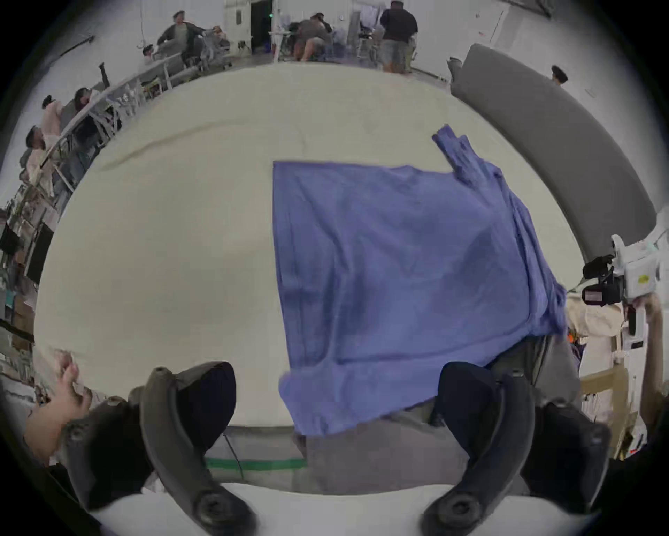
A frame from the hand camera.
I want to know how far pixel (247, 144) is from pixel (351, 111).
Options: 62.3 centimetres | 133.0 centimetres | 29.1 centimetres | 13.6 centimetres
29.1 centimetres

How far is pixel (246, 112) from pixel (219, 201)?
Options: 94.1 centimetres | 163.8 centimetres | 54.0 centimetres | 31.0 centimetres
31.0 centimetres

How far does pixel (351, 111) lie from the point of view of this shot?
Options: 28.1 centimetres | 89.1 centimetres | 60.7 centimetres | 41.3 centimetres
41.3 centimetres

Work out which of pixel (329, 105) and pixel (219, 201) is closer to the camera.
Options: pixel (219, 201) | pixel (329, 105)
pixel (219, 201)

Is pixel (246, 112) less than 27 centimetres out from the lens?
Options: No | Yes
No

